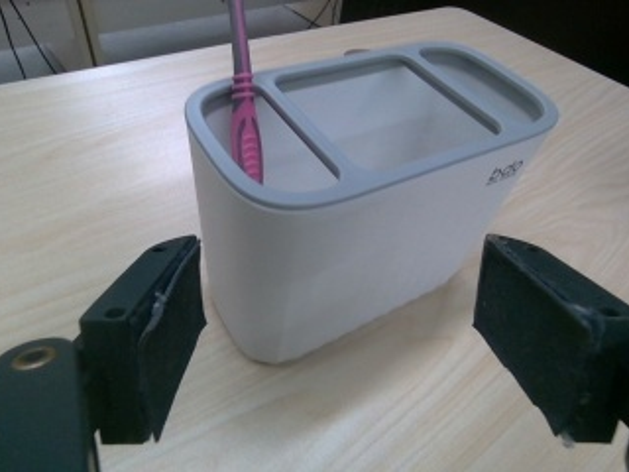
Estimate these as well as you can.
The Euclidean distance from the pink toothbrush at <244, 97> to the spot at pixel <101, 223> measures 0.143m.
The Euclidean distance from the spot at pixel <435, 266> to the spot at pixel <134, 138> measures 0.232m.
The Euclidean distance from the spot at pixel <413, 24> to the spot at pixel <18, 394> measures 0.596m.
The Euclidean distance from the spot at pixel <301, 103> to the spot at pixel <16, 34> measures 1.389m.
The estimated depth of the pink toothbrush at <244, 97> from the camera is 0.163m.
The camera sees the spot at pixel <18, 394> at a depth of 0.056m.
The distance from the camera to the spot at pixel <134, 138> is 0.312m.
